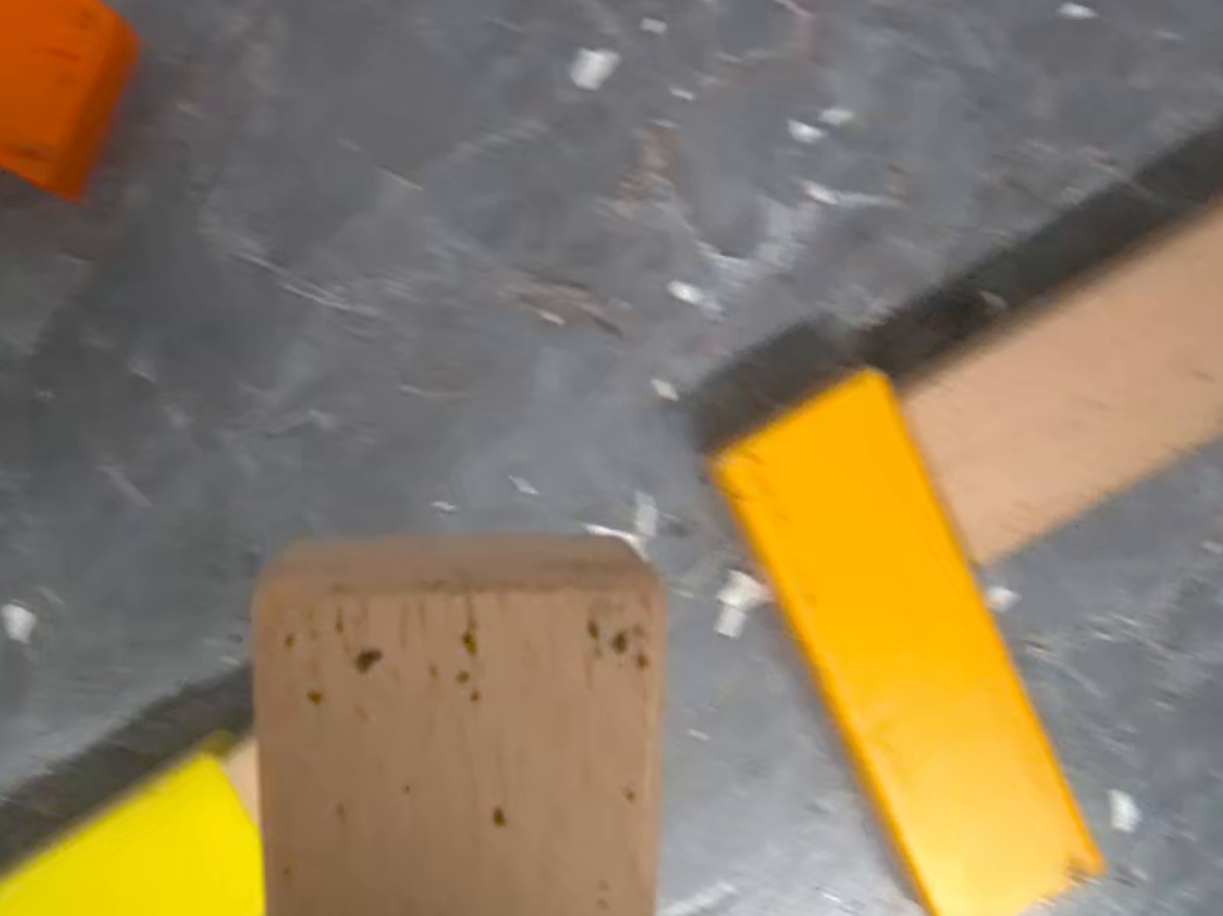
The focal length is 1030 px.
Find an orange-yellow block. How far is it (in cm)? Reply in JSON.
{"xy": [904, 653], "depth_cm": 16.9}
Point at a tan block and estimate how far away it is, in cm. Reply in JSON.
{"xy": [459, 869], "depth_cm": 7.3}
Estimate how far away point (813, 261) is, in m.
0.17
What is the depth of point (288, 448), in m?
0.18
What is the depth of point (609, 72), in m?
0.17
